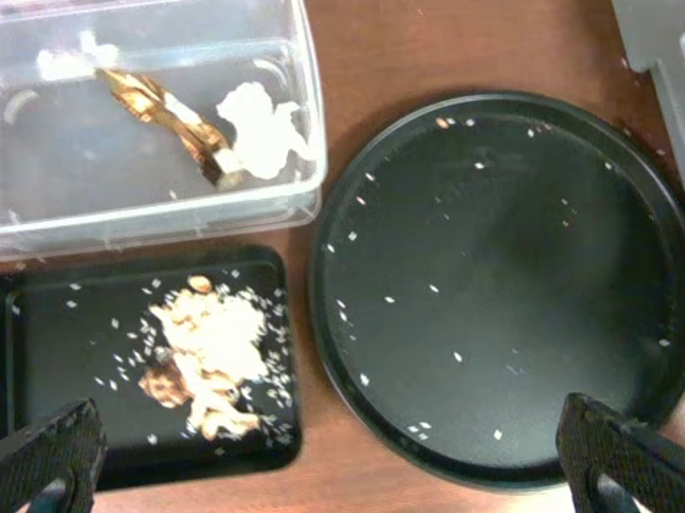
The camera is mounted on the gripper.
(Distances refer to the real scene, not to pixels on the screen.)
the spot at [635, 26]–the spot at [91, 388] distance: 62.9 cm
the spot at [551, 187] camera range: 45.8 cm
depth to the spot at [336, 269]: 43.7 cm
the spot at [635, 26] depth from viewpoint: 46.9 cm
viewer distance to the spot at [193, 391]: 40.5 cm
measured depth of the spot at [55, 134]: 44.4 cm
